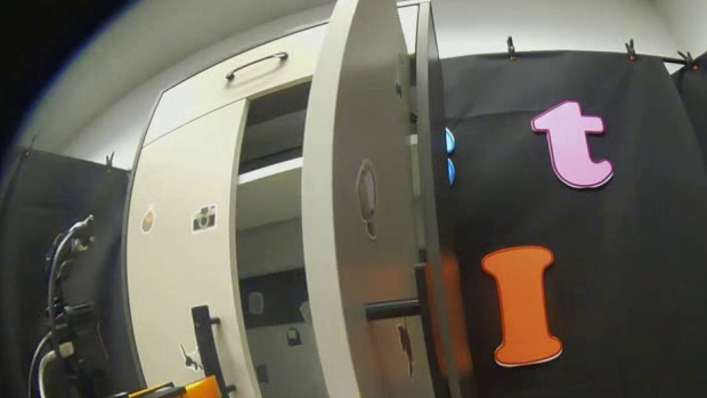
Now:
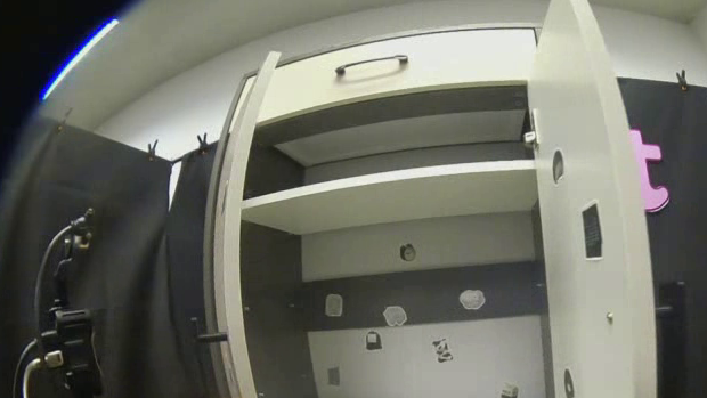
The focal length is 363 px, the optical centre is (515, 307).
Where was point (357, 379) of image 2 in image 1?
[283, 376]
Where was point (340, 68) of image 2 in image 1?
[230, 74]
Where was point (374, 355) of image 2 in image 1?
[295, 351]
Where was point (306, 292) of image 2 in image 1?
hidden
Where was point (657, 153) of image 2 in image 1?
[598, 125]
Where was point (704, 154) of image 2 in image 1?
[654, 124]
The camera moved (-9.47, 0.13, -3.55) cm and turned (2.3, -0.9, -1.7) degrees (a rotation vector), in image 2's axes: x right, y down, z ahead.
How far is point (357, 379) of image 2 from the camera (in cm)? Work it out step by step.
Same point in image 1: (283, 376)
Lens distortion: too large to triangulate
Estimated depth ≈ 43.5 cm
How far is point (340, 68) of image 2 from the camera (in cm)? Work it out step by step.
Same point in image 1: (230, 74)
Lens distortion: too large to triangulate
Estimated depth ≈ 23.5 cm
